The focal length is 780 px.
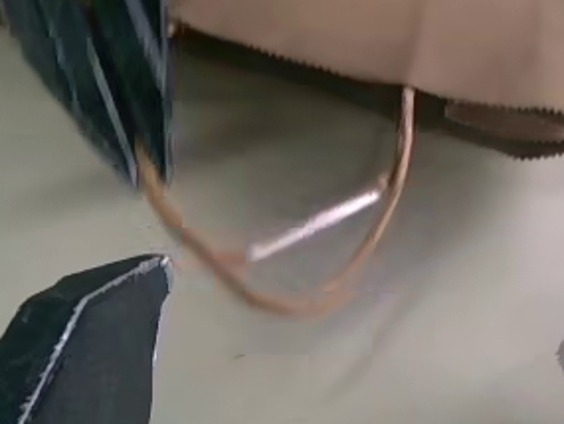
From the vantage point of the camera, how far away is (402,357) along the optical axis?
0.709 feet

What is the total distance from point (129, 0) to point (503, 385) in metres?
0.140

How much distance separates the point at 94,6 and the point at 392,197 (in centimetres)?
10.8

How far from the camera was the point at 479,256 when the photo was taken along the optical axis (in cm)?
23.8

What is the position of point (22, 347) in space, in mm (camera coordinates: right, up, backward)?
(-23, -12, -73)

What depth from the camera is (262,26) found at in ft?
0.808

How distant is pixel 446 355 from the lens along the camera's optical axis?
0.217 meters

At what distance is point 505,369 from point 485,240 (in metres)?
0.043

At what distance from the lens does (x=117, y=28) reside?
0.189 m

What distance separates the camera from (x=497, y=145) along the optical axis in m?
0.264

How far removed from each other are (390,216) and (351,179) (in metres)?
0.018

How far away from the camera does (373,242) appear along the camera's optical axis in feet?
0.776

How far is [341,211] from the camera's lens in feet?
0.796

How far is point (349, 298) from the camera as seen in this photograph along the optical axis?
0.739ft

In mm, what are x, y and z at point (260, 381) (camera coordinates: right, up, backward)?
(-5, -45, -209)

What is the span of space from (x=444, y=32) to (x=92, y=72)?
0.117 metres

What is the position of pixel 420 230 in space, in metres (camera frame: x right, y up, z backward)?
(0.043, -0.006, -0.241)

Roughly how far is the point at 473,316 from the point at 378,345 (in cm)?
3.1
